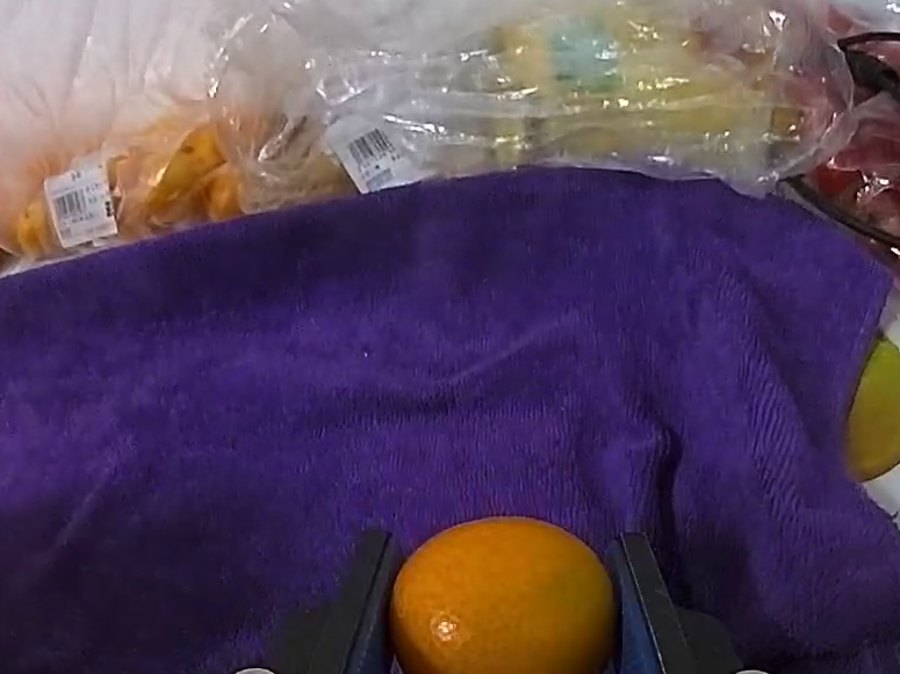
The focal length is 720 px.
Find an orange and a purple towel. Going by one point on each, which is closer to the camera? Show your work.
Orange: at (499, 615), depth: about 9.4 cm
Purple towel: at (151, 448), depth: about 20.6 cm
Compare the depths: 9.4 < 20.6
Closer: orange
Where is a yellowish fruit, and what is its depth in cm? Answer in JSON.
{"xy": [880, 426], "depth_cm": 17.3}
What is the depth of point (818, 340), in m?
0.186
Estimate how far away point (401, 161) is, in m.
0.257
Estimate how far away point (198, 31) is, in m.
0.249
